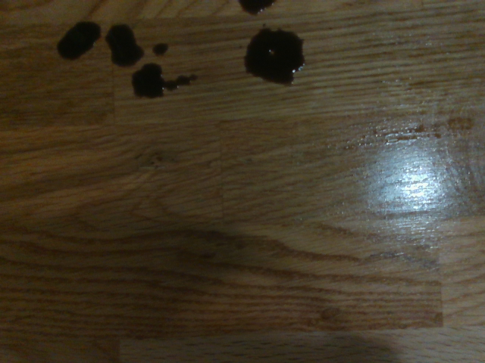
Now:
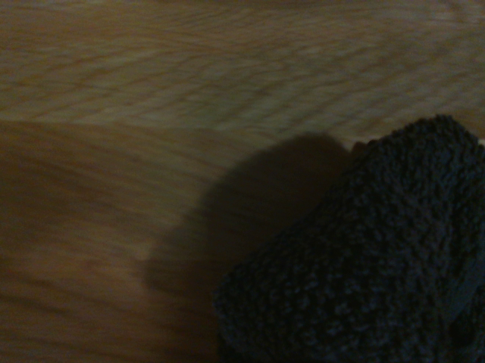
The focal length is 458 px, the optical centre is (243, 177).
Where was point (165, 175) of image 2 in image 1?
out of view
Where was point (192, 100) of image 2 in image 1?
out of view
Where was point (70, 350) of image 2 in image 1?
out of view
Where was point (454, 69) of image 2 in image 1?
out of view
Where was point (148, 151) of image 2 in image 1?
out of view
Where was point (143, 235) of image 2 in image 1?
out of view
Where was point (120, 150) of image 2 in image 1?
out of view
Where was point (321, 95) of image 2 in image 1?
out of view
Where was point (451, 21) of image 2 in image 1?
out of view
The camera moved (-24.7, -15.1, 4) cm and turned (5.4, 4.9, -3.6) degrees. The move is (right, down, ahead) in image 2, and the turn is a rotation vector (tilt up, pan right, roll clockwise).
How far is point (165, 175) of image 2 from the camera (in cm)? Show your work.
Same point in image 1: out of view, so can't triangulate
Depth ≈ 17.9 cm
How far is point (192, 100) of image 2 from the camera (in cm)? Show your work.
Same point in image 1: out of view, so can't triangulate
Depth ≈ 18.4 cm
